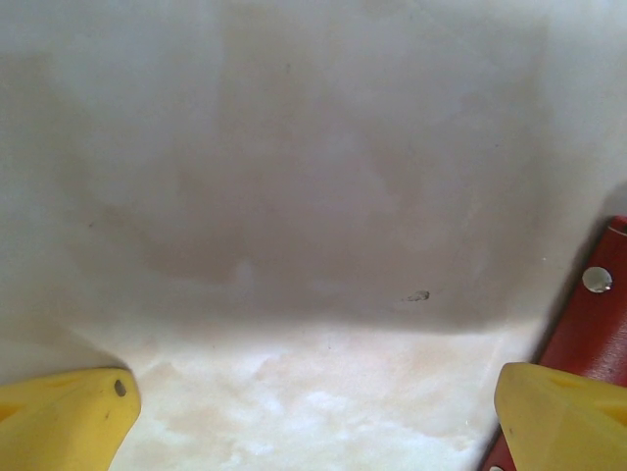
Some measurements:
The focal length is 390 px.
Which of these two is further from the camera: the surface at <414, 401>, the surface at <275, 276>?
The surface at <414, 401> is deeper.
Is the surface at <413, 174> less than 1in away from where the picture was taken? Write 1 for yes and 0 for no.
0
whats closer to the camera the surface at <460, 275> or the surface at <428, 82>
The surface at <428, 82> is closer.
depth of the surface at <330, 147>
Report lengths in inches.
3.0in, roughly.
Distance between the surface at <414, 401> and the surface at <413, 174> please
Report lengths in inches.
Roughly 2.7in in a straight line.
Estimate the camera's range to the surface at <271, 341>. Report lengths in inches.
3.7in, roughly.
